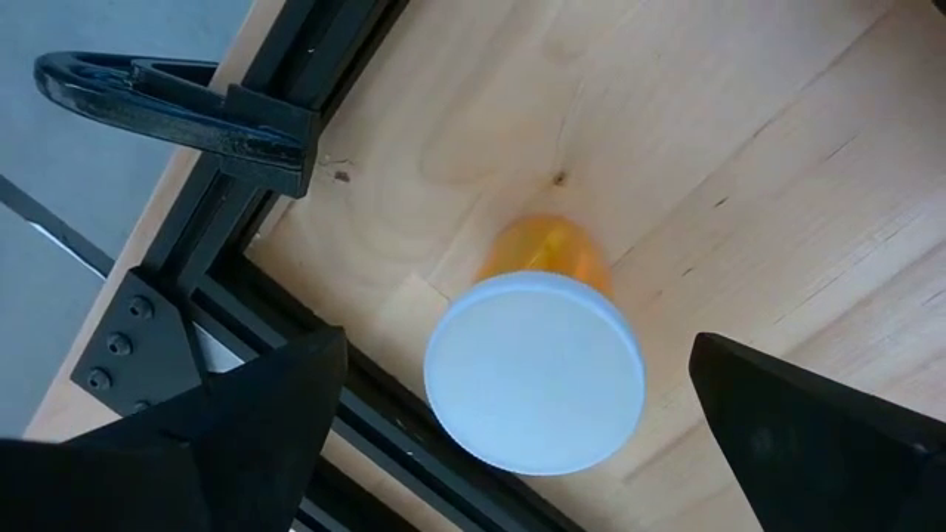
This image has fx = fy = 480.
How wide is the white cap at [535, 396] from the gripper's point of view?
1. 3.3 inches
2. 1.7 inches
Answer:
2
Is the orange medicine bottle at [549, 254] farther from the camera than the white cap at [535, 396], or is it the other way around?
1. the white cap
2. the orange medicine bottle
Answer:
2
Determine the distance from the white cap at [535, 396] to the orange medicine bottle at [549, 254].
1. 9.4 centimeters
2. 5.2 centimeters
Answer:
2
